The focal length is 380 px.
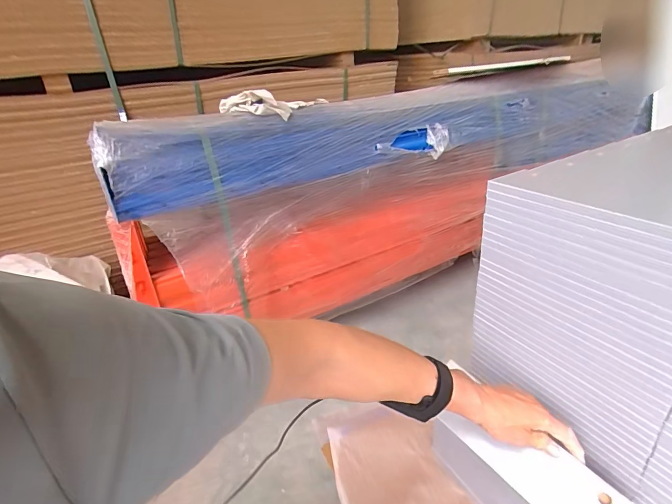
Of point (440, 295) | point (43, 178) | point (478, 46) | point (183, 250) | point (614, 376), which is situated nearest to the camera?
point (614, 376)

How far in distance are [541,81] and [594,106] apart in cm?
32.0

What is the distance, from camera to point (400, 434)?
77.8 centimetres

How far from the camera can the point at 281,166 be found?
2.993ft

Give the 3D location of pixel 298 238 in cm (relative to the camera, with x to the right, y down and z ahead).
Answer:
(-9.8, -3.7, 99.6)

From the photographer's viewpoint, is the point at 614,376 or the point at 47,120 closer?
the point at 614,376

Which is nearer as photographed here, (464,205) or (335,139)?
(335,139)

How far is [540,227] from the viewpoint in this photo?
48.5 centimetres

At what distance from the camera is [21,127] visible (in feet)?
3.20

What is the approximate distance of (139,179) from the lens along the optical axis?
2.470 feet

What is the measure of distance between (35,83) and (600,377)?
1348mm

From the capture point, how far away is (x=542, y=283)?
0.51m

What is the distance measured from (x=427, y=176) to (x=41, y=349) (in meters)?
1.10

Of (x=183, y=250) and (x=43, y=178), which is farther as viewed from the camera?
(x=43, y=178)

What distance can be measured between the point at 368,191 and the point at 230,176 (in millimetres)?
392

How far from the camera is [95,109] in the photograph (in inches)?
39.54

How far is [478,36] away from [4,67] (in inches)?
62.84

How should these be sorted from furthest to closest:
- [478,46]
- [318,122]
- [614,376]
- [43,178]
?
[478,46] → [43,178] → [318,122] → [614,376]

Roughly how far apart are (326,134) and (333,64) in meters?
0.62

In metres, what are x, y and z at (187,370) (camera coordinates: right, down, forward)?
(-0.091, 0.073, 0.231)

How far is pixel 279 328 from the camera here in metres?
0.34

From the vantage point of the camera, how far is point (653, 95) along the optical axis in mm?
1444

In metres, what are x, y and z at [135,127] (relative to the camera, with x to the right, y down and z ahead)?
(-0.391, -0.243, 0.736)
